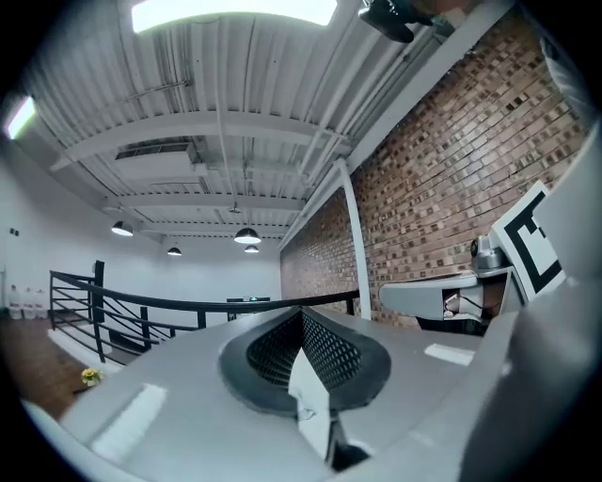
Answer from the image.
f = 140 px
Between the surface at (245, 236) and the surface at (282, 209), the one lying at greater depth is the surface at (282, 209).
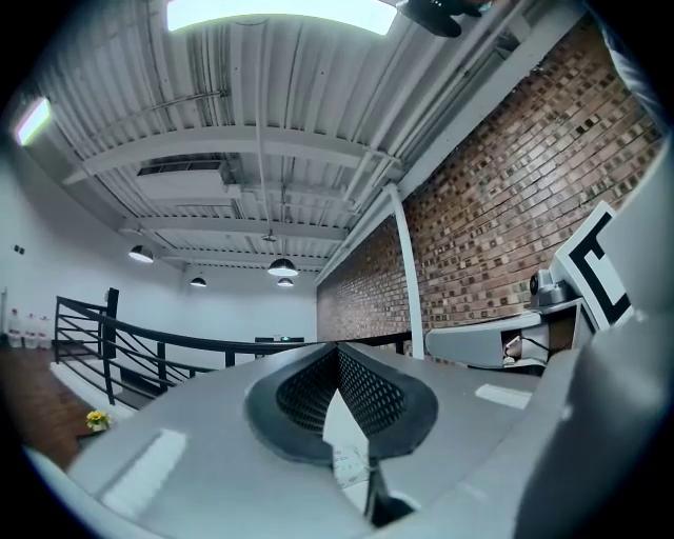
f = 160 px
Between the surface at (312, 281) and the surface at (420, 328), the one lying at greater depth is the surface at (312, 281).
